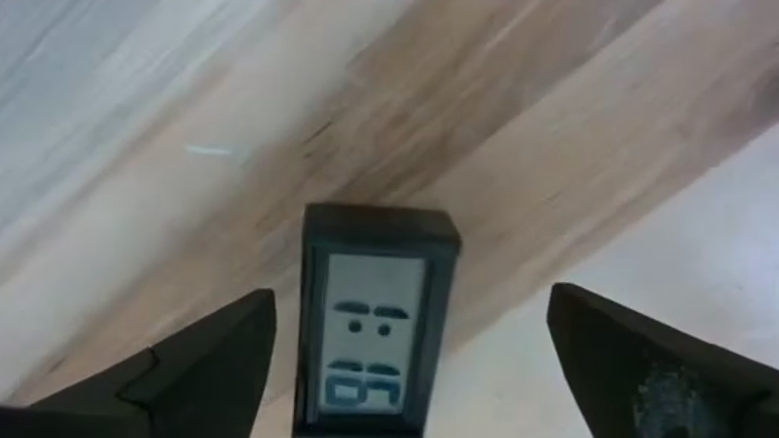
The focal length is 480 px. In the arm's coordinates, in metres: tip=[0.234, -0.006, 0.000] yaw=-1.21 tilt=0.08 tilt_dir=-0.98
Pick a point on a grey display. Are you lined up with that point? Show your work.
Grey display: at (375, 322)
Going straight down, the gripper lands at: (419, 308)
Gap right in the image ~ -0.011 m
Gap up in the image ~ 0.001 m
Image right, in the arm's axes = (cos(yaw), sin(yaw)) = (cos(-1.21), sin(-1.21)) = (0.353, -0.936)
Image up, in the arm's axes = (-sin(yaw), cos(yaw)) = (0.936, 0.353)
Move = gap right * image right + gap up * image up = -0.011 * (0.353, -0.936) + 0.001 * (0.936, 0.353) = (-0.003, 0.011) m
Target = tip + move = (0.234, -0.006) + (-0.003, 0.011) = (0.231, 0.005) m
Length of the move = sqrt((-0.003)**2 + 0.011**2) = 0.011 m
Lined up (within 0.02 m)? 0.011 < 0.02, so yes
